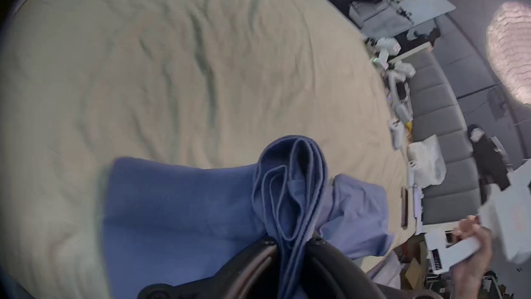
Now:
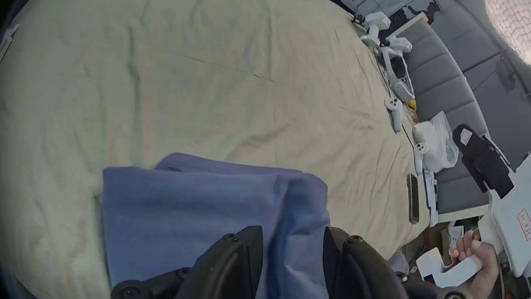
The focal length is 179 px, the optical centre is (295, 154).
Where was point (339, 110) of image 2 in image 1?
[358, 128]
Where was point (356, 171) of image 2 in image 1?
[369, 180]
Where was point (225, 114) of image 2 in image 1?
[287, 123]
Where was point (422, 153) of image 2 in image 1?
[414, 170]
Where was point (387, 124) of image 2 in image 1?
[389, 142]
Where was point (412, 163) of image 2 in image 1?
[405, 177]
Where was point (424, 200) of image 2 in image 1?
[412, 211]
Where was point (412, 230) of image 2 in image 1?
[402, 235]
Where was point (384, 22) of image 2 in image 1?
[394, 49]
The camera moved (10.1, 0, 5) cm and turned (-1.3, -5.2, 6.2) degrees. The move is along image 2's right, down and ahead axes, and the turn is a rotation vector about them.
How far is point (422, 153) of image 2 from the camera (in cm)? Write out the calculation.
Same point in image 1: (414, 170)
Lens distortion: too large to triangulate
Depth: about 60.0 cm
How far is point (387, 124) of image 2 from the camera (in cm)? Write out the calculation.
Same point in image 1: (389, 142)
Lens distortion: too large to triangulate
Depth: about 53.3 cm
